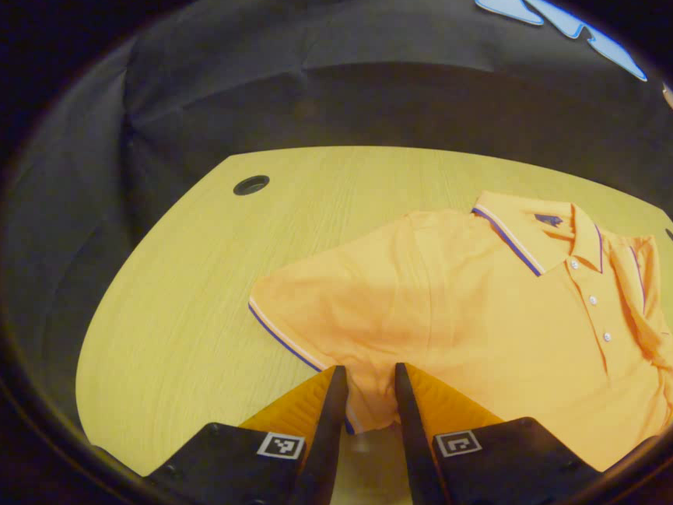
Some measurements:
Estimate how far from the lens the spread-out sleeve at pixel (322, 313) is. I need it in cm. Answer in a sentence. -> The distance from the camera to the spread-out sleeve at pixel (322, 313) is 16.2 centimetres.
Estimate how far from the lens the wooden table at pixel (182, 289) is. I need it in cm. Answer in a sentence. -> The distance from the camera to the wooden table at pixel (182, 289) is 21.6 centimetres.
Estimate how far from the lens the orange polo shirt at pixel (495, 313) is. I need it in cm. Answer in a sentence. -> The distance from the camera to the orange polo shirt at pixel (495, 313) is 14.9 centimetres.
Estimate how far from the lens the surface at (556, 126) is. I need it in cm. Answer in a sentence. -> The distance from the camera to the surface at (556, 126) is 25.3 centimetres.
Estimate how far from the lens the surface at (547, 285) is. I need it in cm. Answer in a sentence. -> The distance from the camera to the surface at (547, 285) is 15.2 centimetres.
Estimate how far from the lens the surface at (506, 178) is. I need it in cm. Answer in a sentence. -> The distance from the camera to the surface at (506, 178) is 29.9 centimetres.
